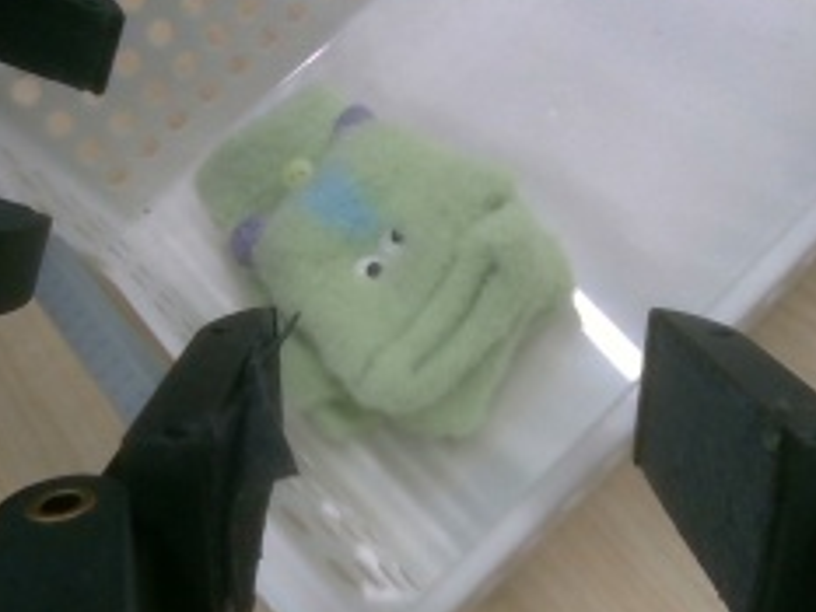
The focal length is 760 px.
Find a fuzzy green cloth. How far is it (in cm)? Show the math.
Position in the image: (393, 250)
Edges: (299, 320), (510, 176)
Size in the image = sqrt((510 - 299)^2 + (320 - 176)^2) = 255 px
Real size ≈ 6.7 cm
Depth = focal length * real size / size in the image = 760 * 6.7 / 255 = 20.0 cm
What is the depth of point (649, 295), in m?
0.224
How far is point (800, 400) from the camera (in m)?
0.076
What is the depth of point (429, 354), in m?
0.190
